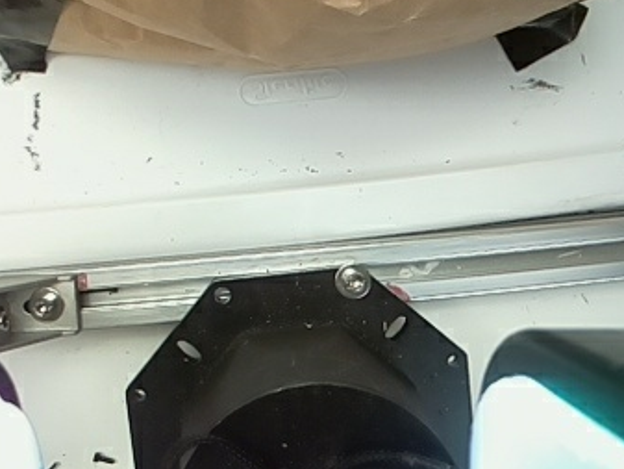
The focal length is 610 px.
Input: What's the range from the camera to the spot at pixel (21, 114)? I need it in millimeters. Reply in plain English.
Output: The camera is 289 millimeters from the spot at pixel (21, 114).
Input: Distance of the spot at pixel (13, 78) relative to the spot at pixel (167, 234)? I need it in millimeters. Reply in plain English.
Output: About 111 millimeters, straight-line.
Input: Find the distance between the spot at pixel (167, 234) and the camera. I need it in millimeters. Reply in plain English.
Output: Close to 303 millimeters.
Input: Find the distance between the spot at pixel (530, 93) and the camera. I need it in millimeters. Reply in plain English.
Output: 308 millimeters, roughly.
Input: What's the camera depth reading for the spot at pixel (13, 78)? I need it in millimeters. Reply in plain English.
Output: Roughly 285 millimeters from the viewpoint.
